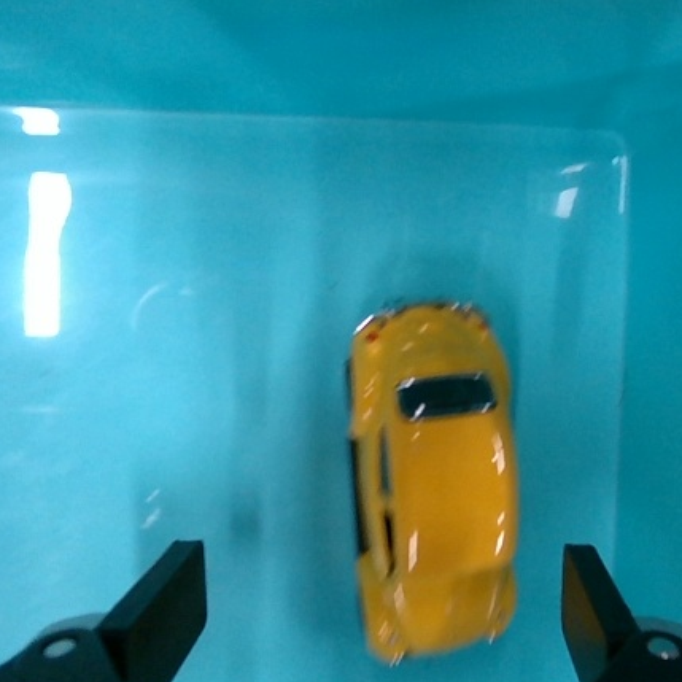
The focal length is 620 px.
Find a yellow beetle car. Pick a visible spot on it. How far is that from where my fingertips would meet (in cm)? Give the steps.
Where the fingertips would meet: pixel (385, 557), depth: about 16.4 cm
Yellow beetle car: pixel (434, 479), depth: about 14.8 cm
Ahead = object depth - fingertip depth = 14.8 - 16.4 = -1.6 cm
Right of the fingertips: about 1.3 cm
Down from the fingertips: about -2.5 cm
Straight-line distance = sqrt(ahead^2 + right^2 + down^2) = sqrt((-1.6)^2 + 1.3^2 + (-2.5)^2) = 3.2 cm
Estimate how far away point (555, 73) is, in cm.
13.9
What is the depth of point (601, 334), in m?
0.20
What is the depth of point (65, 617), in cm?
17.0
